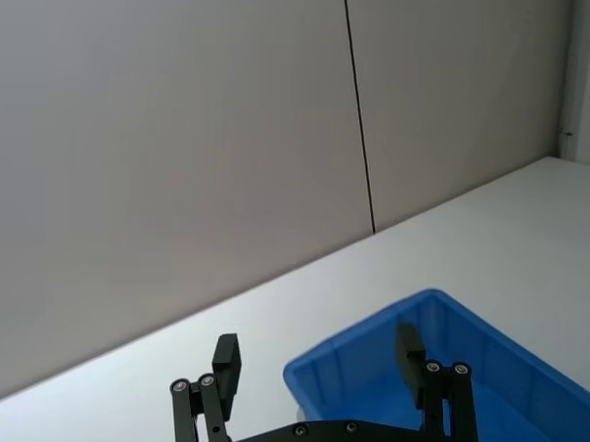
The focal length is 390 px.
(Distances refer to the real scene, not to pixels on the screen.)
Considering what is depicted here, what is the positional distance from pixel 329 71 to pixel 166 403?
1.440 feet

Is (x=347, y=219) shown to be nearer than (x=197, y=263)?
No

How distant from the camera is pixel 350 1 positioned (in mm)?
479

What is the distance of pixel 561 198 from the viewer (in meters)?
0.622

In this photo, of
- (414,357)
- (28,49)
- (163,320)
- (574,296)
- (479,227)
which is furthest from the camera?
(479,227)

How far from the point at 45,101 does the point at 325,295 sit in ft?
1.284

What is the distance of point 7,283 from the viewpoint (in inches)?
16.85

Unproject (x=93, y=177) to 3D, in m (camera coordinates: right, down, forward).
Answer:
(-0.225, -0.049, 0.430)

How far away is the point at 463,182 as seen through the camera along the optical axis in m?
0.685

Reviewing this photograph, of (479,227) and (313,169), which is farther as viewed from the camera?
(479,227)

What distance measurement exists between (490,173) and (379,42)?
0.351m

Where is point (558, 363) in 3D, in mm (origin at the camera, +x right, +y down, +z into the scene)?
(256, 138, 372)

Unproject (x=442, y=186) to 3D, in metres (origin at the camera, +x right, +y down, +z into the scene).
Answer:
(0.258, -0.061, 0.667)

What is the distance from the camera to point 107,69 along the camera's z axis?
1.305ft

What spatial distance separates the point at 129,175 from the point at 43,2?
0.599 feet

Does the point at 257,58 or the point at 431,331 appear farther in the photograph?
the point at 257,58

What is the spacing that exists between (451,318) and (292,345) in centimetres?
18.4

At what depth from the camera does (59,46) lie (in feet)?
1.225

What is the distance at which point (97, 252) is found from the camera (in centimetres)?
46.0

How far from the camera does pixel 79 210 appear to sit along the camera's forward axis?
436 mm

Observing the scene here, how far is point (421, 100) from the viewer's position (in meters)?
0.580

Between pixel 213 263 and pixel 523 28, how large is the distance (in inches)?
24.29

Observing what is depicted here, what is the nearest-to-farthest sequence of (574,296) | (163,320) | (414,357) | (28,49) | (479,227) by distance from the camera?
(414,357) < (28,49) < (574,296) < (163,320) < (479,227)
